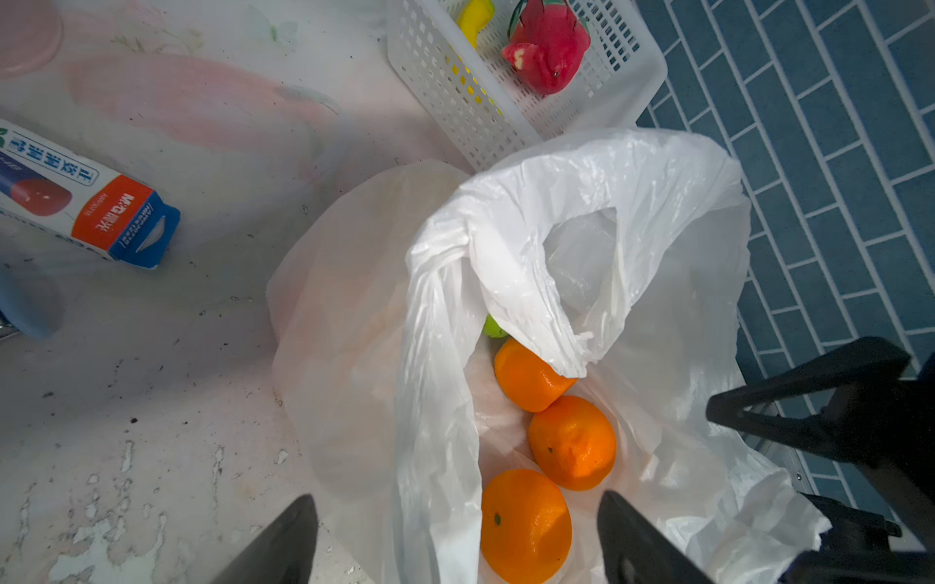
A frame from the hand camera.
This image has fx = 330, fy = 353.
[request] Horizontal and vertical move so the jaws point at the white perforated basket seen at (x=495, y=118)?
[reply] Right by 3 cm; up by 10 cm.
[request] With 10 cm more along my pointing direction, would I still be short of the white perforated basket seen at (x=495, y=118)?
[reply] Yep.
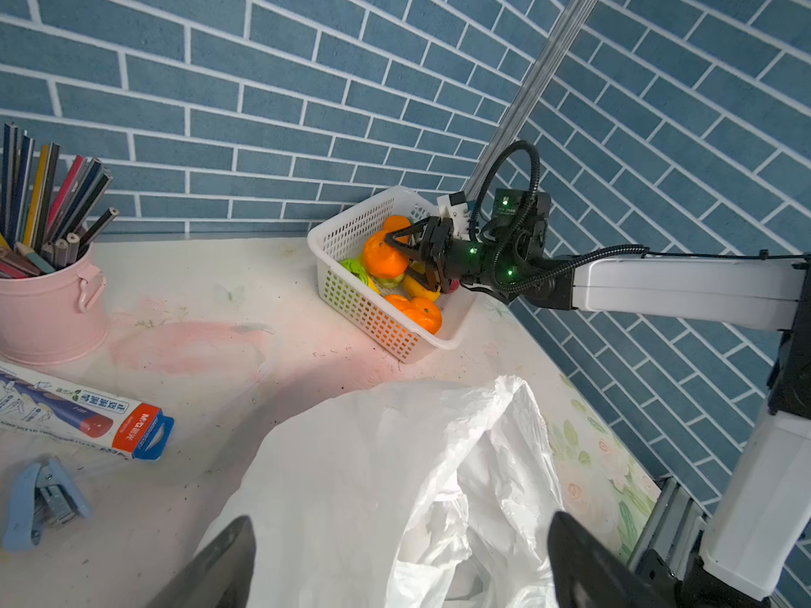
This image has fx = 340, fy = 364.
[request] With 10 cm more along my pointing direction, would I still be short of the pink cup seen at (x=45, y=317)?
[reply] Yep.
